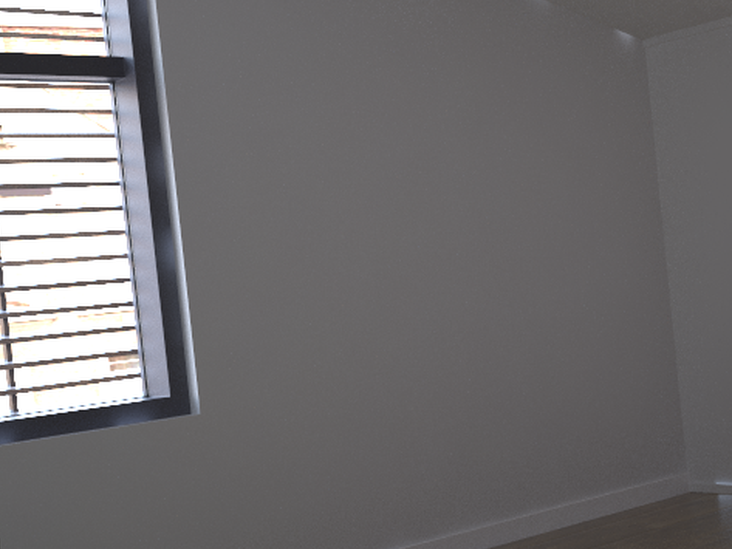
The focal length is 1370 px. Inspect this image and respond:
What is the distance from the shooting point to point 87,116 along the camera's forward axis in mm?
4016

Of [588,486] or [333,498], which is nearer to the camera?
[333,498]

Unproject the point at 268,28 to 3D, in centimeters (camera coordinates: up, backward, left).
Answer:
(74, -420, 29)

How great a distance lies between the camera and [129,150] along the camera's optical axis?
4042 millimetres

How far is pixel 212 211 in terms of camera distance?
403 cm

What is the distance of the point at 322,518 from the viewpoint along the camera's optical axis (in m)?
4.18

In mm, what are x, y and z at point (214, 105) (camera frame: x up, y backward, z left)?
(489, -4064, 436)

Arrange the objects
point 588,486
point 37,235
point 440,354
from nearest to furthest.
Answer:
point 37,235 → point 440,354 → point 588,486

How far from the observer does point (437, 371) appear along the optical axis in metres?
4.49

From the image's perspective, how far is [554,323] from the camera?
4.84m

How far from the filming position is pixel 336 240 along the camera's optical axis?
14.1ft

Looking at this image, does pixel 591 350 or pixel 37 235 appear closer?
pixel 37 235

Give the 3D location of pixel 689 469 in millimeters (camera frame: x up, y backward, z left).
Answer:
(-756, -5208, -1253)

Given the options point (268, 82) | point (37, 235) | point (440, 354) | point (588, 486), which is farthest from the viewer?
point (588, 486)

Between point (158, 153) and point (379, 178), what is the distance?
758 millimetres

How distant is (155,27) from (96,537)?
1.44m

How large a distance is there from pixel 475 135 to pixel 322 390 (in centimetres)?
108

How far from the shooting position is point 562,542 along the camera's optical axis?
451 cm

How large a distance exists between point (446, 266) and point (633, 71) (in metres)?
1.24

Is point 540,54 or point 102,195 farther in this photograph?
point 540,54

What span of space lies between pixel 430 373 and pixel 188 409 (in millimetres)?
872

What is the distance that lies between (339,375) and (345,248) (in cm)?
40

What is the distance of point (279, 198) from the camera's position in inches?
164
